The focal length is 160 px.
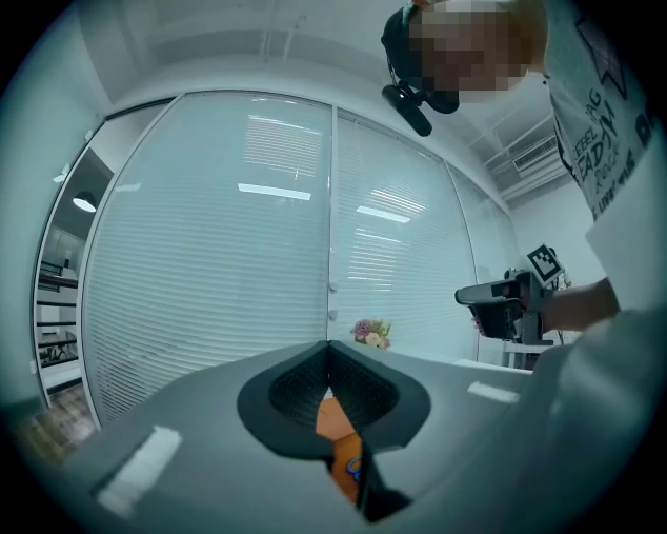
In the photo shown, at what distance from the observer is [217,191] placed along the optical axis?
0.510m

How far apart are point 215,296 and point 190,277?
0.113 meters

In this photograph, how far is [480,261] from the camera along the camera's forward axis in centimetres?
102.9

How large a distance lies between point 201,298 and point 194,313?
5.7 cm

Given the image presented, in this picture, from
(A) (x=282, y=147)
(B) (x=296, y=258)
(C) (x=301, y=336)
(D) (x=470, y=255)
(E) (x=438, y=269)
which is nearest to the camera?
(C) (x=301, y=336)

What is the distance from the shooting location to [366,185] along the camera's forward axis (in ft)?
2.503

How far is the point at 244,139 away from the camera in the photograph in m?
0.586

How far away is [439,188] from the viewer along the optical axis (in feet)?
3.399

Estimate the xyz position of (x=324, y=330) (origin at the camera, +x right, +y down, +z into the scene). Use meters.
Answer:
(-0.032, 0.226, 0.543)

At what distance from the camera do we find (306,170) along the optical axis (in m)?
0.660

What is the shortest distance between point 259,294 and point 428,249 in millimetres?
871

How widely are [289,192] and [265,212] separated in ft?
0.449

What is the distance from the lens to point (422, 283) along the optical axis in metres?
0.748

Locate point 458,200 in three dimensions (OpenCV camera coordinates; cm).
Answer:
(107.3, -57.0, 110.4)

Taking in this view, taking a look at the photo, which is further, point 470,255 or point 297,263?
point 470,255

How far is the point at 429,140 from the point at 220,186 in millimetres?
1855

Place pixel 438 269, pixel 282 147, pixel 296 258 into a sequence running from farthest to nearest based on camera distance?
1. pixel 438 269
2. pixel 282 147
3. pixel 296 258

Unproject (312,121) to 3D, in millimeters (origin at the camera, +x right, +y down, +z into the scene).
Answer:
(-122, -872, 750)

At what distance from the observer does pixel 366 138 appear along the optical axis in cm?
88.2

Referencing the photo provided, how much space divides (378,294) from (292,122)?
102.5 cm

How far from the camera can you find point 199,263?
0.450m

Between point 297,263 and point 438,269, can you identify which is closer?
point 297,263

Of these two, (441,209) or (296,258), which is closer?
(296,258)
